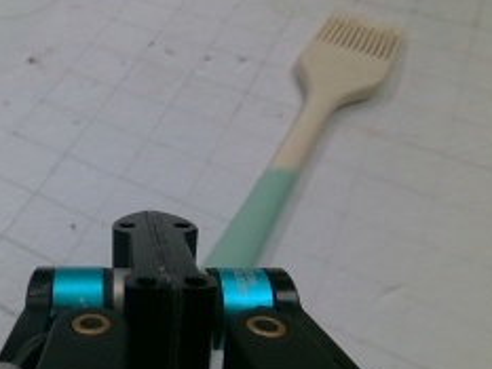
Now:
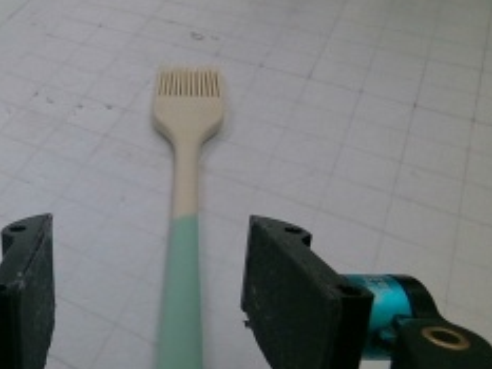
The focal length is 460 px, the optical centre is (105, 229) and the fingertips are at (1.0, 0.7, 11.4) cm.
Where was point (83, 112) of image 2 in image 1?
[213, 65]
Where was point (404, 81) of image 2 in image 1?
out of view
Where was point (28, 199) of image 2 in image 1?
[169, 165]
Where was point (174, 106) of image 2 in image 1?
[323, 59]
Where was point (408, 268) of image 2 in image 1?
out of view
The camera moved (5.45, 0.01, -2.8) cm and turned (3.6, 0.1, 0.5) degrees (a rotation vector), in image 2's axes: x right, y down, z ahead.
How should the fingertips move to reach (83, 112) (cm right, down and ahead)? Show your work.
Same point in image 1: (213, 65)
Lens distortion: small
Without the rotation = (213, 65) rotated by (-3.6, -0.1, -0.5) degrees = (209, 96)
Shift in x = 209 - 83 = 126 px
Pixels from centre = 209 - 105 = 104 px
Depth = (focal length · move right - pixels from centre · move ahead) / shift = (460 · 5.45 - 104 · (-2.8)) / 126 = (2507 - (-291.2)) / 126 = 2798.2 / 126 = 22.2 cm
Right of the camera = (x - centre x) · depth / focal length = (83 - 105) · 22.2 / 460 = -1.1 cm
Down from the camera = (y - centre y) · depth / focal length = (112 - 229) · 22.2 / 460 = -5.6 cm
Offset = (right, down, depth) - fingertips = (-1.1, -5.6, 22.2) - (1.0, 0.7, 11.4) = (-2.1, -6.3, 10.8) cm
Would the fingertips close on that exact spot? no
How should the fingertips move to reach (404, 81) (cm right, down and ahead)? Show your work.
Same point in image 1: out of view, so can't triangulate
Estimated depth ≈ 22.0 cm
Right of the camera ≈ 14.4 cm
Down from the camera ≈ -7.2 cm
Offset = (right, down, depth) - fingertips = (14.4, -7.2, 22.0) - (1.0, 0.7, 11.4) = (13.4, -7.9, 10.6) cm
Would the fingertips close on that exact spot? no
